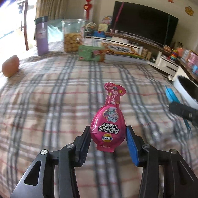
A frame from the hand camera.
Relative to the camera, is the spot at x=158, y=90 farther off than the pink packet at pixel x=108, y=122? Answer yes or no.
Yes.

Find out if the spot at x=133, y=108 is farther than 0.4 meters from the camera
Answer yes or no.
No.

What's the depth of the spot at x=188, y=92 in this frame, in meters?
0.267 meters.

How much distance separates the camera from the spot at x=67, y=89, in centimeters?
18.4 centimeters.

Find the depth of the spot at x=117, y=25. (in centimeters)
132.3 centimeters.

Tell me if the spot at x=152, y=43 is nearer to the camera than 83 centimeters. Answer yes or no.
No.

